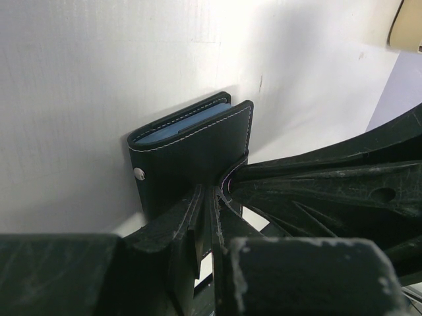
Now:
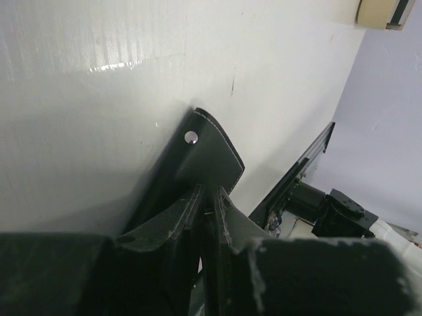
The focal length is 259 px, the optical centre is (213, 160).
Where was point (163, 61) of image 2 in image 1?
[201, 46]
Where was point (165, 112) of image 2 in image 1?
[198, 93]
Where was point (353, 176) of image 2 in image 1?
hidden
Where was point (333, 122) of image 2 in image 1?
hidden
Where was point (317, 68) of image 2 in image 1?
[345, 83]
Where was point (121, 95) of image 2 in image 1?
[164, 69]
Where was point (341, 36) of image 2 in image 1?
[372, 55]
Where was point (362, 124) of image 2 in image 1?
hidden
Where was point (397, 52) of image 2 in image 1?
out of view
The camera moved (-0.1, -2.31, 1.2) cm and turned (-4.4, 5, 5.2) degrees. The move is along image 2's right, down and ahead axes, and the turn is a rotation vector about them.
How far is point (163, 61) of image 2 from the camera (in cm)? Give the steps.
Same point in image 1: (201, 46)
Lens distortion: small
Without the rotation = (201, 46) rotated by (4.4, -5, -5.2) degrees = (166, 23)
Disparity in y = 23 - 61 = -38 px
Pixels from centre = 23 - 160 = -137 px
Depth = (focal length * move down - pixels from centre * move ahead) / disparity = (259 * (-2.31) - (-137) * 1.2) / (-38) = (-598.29 - (-164.4)) / (-38) = -433.89 / (-38) = 11.4 cm
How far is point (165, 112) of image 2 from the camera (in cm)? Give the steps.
Same point in image 1: (198, 93)
Lens distortion: small
Without the rotation = (198, 93) rotated by (4.4, -5, -5.2) degrees = (167, 73)
Disparity in y = 73 - 112 = -39 px
Pixels from centre = 73 - 160 = -87 px
Depth = (focal length * move down - pixels from centre * move ahead) / disparity = (259 * (-2.31) - (-87) * 1.2) / (-39) = (-598.29 - (-104.4)) / (-39) = -493.89 / (-39) = 12.7 cm
